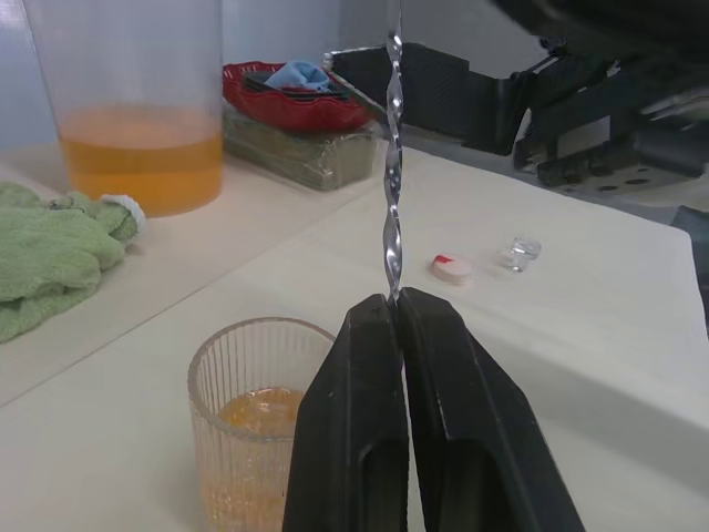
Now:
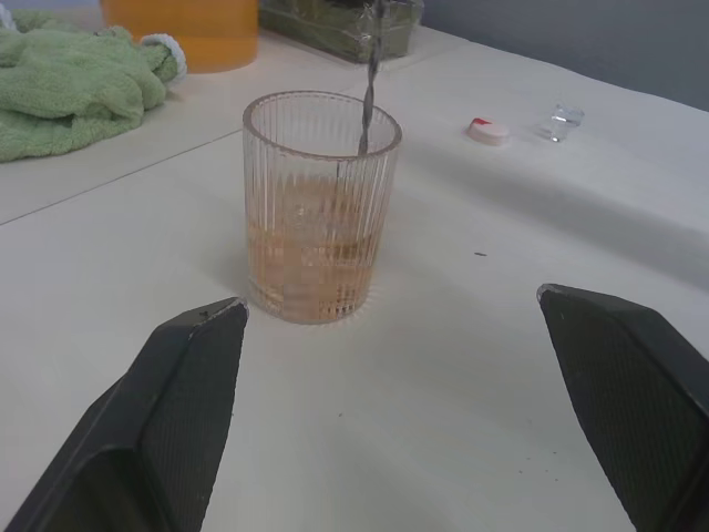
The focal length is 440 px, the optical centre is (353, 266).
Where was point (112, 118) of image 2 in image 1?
[65, 292]
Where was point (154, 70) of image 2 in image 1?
[112, 232]
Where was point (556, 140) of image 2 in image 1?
[518, 269]
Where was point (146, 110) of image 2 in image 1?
[103, 271]
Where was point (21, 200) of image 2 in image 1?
out of view
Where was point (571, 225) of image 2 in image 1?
[538, 385]
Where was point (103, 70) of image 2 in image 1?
[57, 248]
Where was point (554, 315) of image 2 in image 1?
on the gripper
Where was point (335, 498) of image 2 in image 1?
out of view
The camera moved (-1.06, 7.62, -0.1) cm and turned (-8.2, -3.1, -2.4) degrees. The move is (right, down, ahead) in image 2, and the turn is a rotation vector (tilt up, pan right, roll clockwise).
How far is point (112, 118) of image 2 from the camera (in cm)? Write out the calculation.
Same point in image 1: (65, 292)
Lens distortion: small
With the camera's turn undone = (65, 292) rotated by (8.2, 3.1, 2.4) degrees = (97, 218)
Parallax in y = 218 − 118 = 100 px
Pixels from centre = 218 − 266 = -48 px
Depth = (focal length × move down − pixels from centre × move ahead) / parallax = (440 × 7.62 − (-48) × (-0.1)) / 100 = (3352.8 − 4.8) / 100 = 3348 / 100 = 33.5 cm
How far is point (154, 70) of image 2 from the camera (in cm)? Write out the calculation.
Same point in image 1: (112, 232)
Lens distortion: small
With the camera's turn undone = (112, 232) rotated by (8.2, 3.1, 2.4) degrees = (140, 160)
Parallax in y = 160 − 70 = 90 px
Pixels from centre = 160 − 266 = -106 px
Depth = (focal length × move down − pixels from centre × move ahead) / parallax = (440 × 7.62 − (-106) × (-0.1)) / 90 = (3352.8 − 10.6) / 90 = 3342.2 / 90 = 37.1 cm
